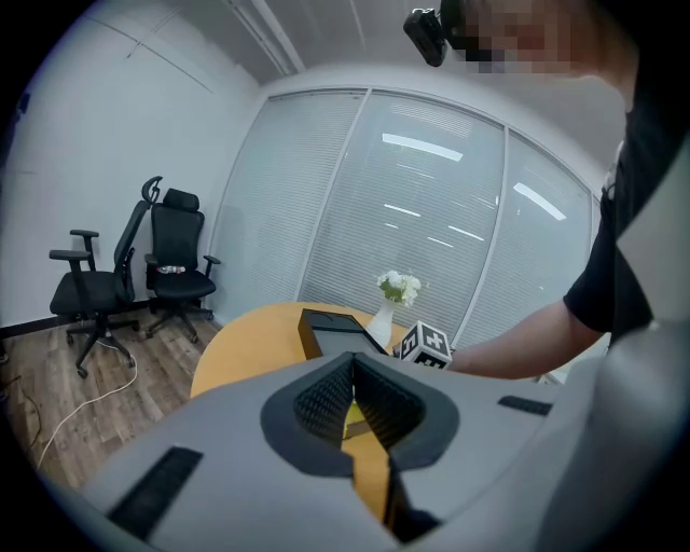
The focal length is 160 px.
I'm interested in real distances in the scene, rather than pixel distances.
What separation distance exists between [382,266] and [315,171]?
0.811 meters

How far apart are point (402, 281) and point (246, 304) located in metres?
1.298

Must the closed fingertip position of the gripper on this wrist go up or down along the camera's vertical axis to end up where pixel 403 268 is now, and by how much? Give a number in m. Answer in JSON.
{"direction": "up", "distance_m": 0.092}

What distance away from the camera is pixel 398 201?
921 millimetres

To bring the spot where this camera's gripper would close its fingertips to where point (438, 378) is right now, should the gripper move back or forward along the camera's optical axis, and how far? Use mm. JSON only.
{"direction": "back", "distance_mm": 47}

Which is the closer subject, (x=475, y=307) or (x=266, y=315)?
(x=266, y=315)

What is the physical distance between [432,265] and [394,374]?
96.6 cm

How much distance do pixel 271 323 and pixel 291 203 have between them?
904mm

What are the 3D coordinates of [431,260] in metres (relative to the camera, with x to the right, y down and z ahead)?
(0.503, -0.089, 0.901)

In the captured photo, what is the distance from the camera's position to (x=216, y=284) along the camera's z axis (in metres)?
1.333

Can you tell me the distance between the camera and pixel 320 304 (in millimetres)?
878

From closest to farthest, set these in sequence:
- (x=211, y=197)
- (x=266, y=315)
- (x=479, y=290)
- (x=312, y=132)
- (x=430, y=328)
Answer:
(x=430, y=328) < (x=266, y=315) < (x=479, y=290) < (x=312, y=132) < (x=211, y=197)

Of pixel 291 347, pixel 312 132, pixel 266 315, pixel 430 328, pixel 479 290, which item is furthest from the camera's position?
pixel 312 132

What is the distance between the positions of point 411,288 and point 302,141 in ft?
4.338

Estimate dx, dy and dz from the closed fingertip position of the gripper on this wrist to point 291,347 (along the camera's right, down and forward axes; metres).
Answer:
(-0.169, 0.158, 0.328)

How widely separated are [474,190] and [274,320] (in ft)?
4.233

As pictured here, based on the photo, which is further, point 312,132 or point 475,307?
point 312,132

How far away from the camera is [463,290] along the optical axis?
86.6 centimetres

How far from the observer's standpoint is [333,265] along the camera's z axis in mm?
1049

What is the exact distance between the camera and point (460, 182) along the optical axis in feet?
2.665

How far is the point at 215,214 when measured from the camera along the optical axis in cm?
125.3

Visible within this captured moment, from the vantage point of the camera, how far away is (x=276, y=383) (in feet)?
0.211

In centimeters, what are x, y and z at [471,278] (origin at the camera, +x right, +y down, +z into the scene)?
(75.5, 2.0, 84.8)

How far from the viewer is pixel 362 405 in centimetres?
9.0

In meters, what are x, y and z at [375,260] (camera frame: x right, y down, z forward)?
(0.175, -0.092, 0.983)

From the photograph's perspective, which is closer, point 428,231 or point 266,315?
point 266,315

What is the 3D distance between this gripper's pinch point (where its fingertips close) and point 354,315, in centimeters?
79.6
